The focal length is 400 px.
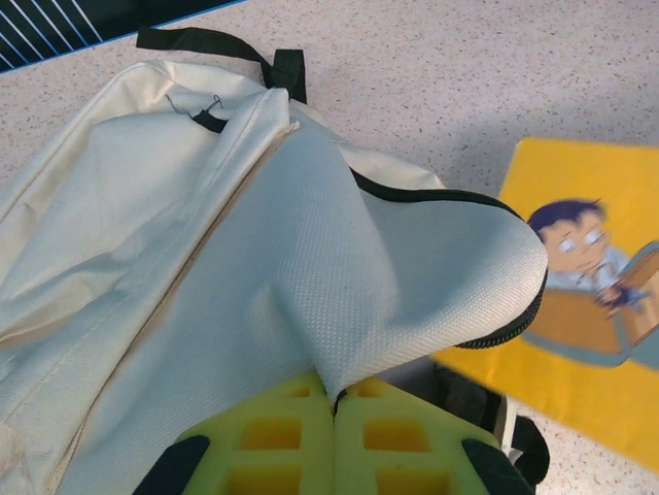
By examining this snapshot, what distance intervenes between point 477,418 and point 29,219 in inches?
13.89

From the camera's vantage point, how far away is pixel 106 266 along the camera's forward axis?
28.8cm

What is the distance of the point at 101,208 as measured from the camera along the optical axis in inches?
11.68

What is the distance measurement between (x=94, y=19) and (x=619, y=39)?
0.594 meters

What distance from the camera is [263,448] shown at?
0.071m

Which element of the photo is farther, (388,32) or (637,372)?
(388,32)

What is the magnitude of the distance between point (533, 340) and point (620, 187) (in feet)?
0.305

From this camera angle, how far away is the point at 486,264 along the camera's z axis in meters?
0.105

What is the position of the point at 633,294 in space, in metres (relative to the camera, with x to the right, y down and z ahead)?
(0.145, 0.023, 0.188)

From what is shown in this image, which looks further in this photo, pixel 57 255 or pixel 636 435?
pixel 57 255

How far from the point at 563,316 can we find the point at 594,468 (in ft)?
0.587

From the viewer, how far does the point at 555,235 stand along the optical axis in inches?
8.51

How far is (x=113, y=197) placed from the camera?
0.298 m

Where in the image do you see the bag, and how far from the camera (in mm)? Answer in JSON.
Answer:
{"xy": [153, 227], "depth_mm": 291}

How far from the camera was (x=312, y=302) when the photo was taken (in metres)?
0.095

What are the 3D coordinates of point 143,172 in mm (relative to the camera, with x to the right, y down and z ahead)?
(-139, -56, 299)

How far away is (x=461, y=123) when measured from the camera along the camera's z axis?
15.99 inches
